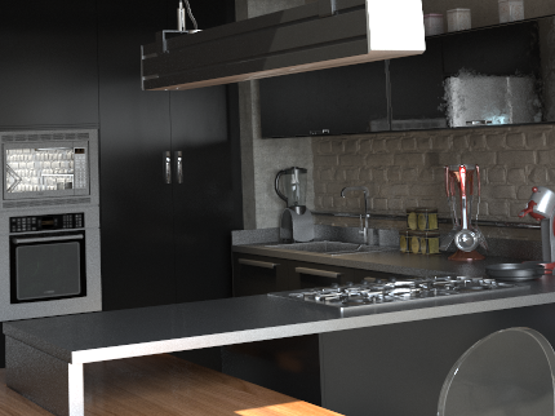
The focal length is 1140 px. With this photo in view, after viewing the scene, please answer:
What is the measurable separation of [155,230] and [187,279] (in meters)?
0.34

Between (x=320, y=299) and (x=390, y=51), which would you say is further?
(x=320, y=299)

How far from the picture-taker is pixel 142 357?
13.8 feet

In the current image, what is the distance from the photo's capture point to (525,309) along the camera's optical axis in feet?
13.2

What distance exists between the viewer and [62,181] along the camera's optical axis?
6.19m

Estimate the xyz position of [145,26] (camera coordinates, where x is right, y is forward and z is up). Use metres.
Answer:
(-0.75, 6.40, 1.02)

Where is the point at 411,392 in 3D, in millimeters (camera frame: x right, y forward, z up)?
(424, 3796, -576)

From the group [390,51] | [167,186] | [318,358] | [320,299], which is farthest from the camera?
[167,186]

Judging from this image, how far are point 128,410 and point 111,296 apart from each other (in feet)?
9.87

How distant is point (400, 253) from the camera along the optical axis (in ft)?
18.5

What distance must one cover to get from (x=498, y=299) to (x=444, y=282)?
14.3 inches

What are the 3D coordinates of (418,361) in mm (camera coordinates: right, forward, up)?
(453, 3808, -482)

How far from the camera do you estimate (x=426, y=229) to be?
552 cm

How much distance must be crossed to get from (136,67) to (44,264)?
118 centimetres

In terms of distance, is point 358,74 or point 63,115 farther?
point 63,115

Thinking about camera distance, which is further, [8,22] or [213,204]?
[213,204]

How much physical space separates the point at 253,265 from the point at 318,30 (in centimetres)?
417

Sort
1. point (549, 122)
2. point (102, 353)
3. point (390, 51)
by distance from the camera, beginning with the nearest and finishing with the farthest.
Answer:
point (390, 51) → point (102, 353) → point (549, 122)

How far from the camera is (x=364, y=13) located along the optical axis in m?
2.06

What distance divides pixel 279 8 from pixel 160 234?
1.48 metres

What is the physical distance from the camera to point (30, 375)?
358 centimetres

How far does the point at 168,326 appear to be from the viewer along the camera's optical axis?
3.63 metres

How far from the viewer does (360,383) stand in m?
3.70
